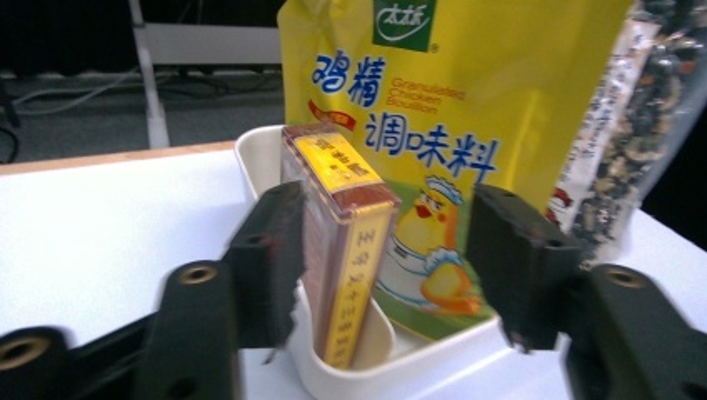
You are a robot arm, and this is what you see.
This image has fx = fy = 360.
Find the depth of the box at (350,250). 0.131 m
How far is point (377,325) from where the picture was taken? 0.163 m
Could you check if point (507,157) is closer to the camera than 0.2 m? Yes
Give me the depth of point (57,129). 1.394 m
